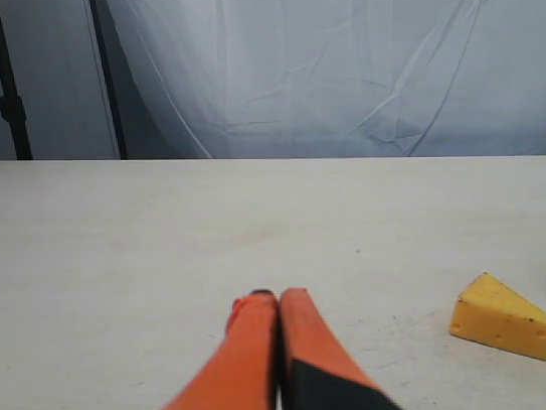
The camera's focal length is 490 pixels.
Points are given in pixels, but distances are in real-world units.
(1) need distance the spot at (199,11) to the spot at (445,408)
Solution: 21.3 inches
(2) please estimate depth for the spot at (425,146)
Solution: 28.5 inches
(3) Quick one: the spot at (411,338) or the spot at (445,408), which is farther out from the camera?
Solution: the spot at (411,338)
(4) distance camera the spot at (264,41)
Solution: 26.0 inches
(5) How far is the spot at (147,157) to the spot at (390,350)?
Solution: 23.5 inches
(6) How far from the camera would you say the spot at (390,350) is?
Solution: 14.5 inches
(7) Report the point-to-point distance between the spot at (411,338) and the spot at (425,146).
Solution: 16.2 inches
(8) Report the depth value at the spot at (199,11).
Solution: 25.4 inches
